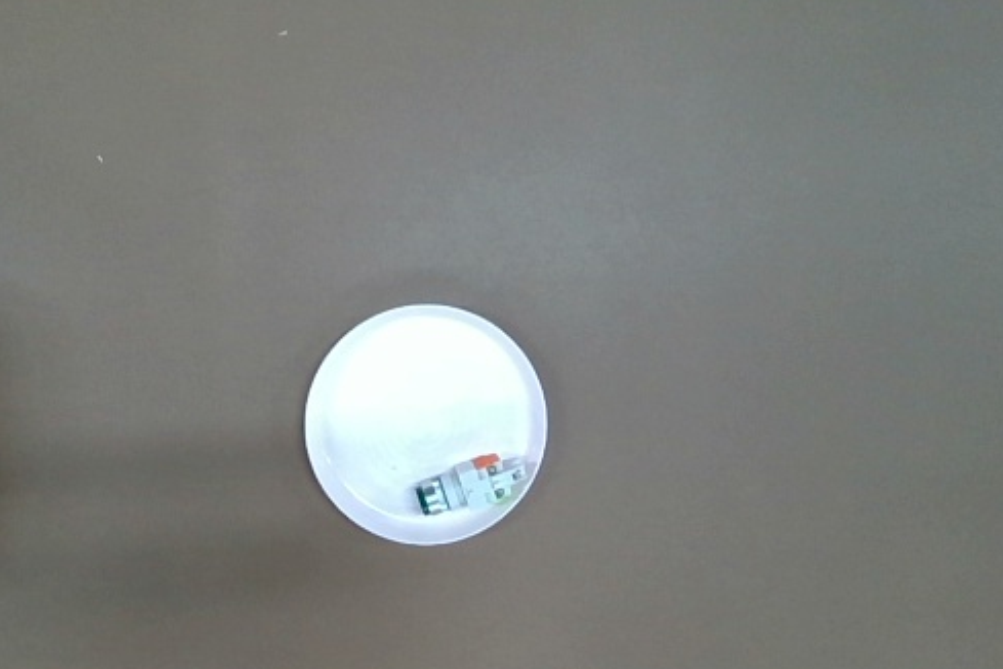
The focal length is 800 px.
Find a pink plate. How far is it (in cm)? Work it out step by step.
Position in the image: (409, 405)
Opposite edges: (304, 424), (546, 424)
Size in the image = 546 - 304 = 242 px
True size ≈ 18.6 cm
Distance from the camera = focal length · true size / size in the image = 800 · 18.6 / 242 = 61.5 cm
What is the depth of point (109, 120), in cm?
59.9
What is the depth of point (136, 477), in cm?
63.0
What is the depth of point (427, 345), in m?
0.61
